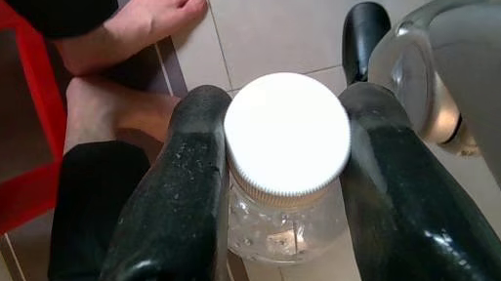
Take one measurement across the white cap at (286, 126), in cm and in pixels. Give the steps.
Actual size ≈ 2.8 cm
Edges: (278, 73), (298, 204)
Size in pixels = √((298 - 278)² + (204 - 73)²) = 133 px
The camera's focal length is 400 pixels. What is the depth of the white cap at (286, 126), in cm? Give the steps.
Distance from the camera = focal length × actual size / size in pixels = 400 × 2.8 / 133 = 8.4 cm
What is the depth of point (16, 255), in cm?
85.6
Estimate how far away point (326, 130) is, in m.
0.08
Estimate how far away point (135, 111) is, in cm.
62.8
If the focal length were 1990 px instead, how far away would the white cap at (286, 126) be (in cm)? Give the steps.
Distance from the camera = focal length × actual size / size in pixels = 1990 × 2.8 / 133 = 41.9 cm
